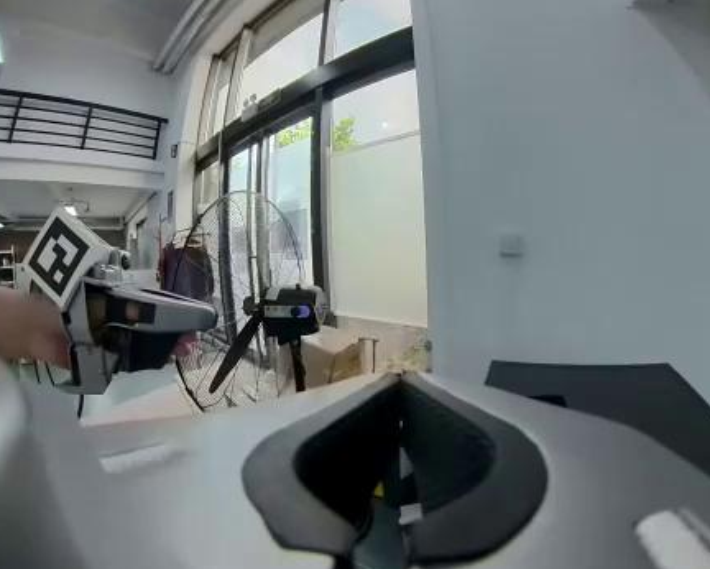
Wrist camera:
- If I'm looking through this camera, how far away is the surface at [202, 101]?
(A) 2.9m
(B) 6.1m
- A
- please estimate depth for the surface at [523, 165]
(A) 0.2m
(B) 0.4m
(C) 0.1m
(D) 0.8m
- D
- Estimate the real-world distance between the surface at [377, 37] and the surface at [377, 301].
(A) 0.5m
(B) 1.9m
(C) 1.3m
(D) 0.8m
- B
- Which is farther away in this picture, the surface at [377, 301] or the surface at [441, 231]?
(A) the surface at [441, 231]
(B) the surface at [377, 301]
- B
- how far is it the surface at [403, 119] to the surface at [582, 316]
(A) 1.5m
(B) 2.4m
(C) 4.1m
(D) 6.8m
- A
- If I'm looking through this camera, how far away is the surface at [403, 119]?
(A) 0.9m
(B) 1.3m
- B
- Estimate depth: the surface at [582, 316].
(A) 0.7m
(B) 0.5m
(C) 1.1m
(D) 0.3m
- A
